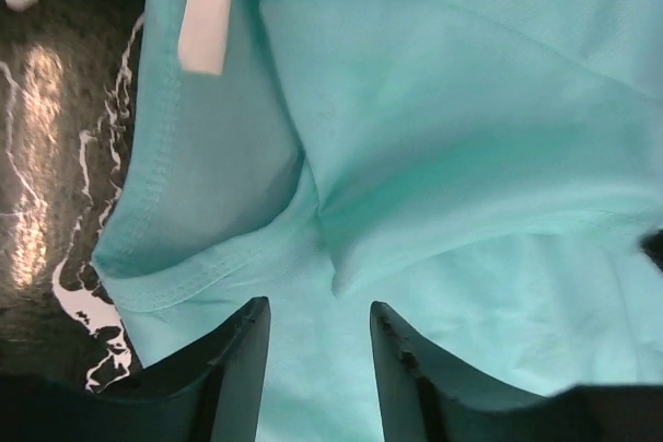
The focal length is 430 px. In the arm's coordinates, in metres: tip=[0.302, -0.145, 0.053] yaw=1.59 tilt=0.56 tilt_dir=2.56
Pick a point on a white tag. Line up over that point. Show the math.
White tag: at (206, 19)
Where the gripper would land: (288, 264)
Offset right in the picture ≈ -0.028 m
Offset up in the picture ≈ 0.092 m
Picture right, in the arm's axes = (cos(yaw), sin(yaw)) = (cos(1.59), sin(1.59)) = (-0.019, 1.000)
Picture up, in the arm's axes = (-sin(yaw), cos(yaw)) = (-1.000, -0.019)
Move = offset right × picture right + offset up × picture up = -0.028 × (-0.019, 1.000) + 0.092 × (-1.000, -0.019) = (-0.091, -0.030) m
Goal = tip + move = (0.302, -0.145) + (-0.091, -0.030) = (0.211, -0.175) m
Length of the move = √((-0.091)² + (-0.030)²) = 0.096 m
Lined up to begin with (within 0.02 m)? 0.096 ≥ 0.02, so no
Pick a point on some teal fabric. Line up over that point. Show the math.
Teal fabric: at (449, 155)
Where the gripper would land: (288, 264)
Offset right in the picture ≈ 0.062 m
Offset up in the picture ≈ 0.047 m
Picture right, in the arm's axes = (cos(yaw), sin(yaw)) = (cos(1.59), sin(1.59)) = (-0.019, 1.000)
Picture up, in the arm's axes = (-sin(yaw), cos(yaw)) = (-1.000, -0.019)
Move = offset right × picture right + offset up × picture up = 0.062 × (-0.019, 1.000) + 0.047 × (-1.000, -0.019) = (-0.048, 0.061) m
Goal = tip + move = (0.302, -0.145) + (-0.048, 0.061) = (0.254, -0.084) m
Length of the move = √((-0.048)² + 0.061²) = 0.078 m
Lined up to begin with (within 0.02 m)? 0.078 ≥ 0.02, so no
